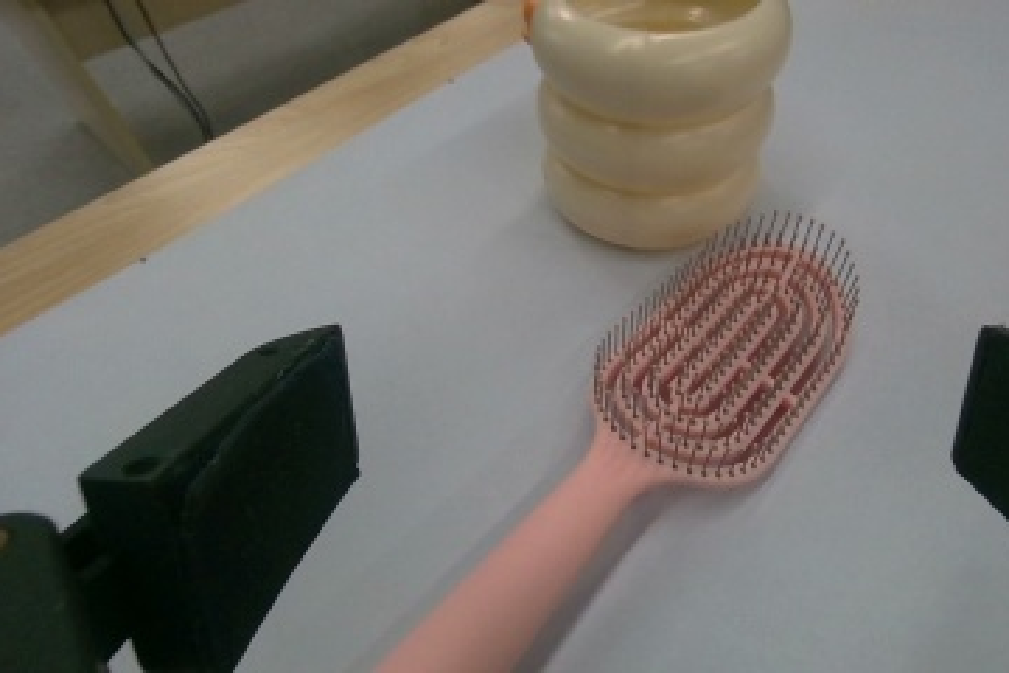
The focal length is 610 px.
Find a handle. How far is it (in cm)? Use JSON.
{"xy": [475, 635], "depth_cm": 16.0}
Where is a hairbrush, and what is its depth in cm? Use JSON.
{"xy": [718, 363], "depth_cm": 23.5}
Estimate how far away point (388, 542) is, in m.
0.205
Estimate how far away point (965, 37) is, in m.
0.403
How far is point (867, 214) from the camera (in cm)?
29.9
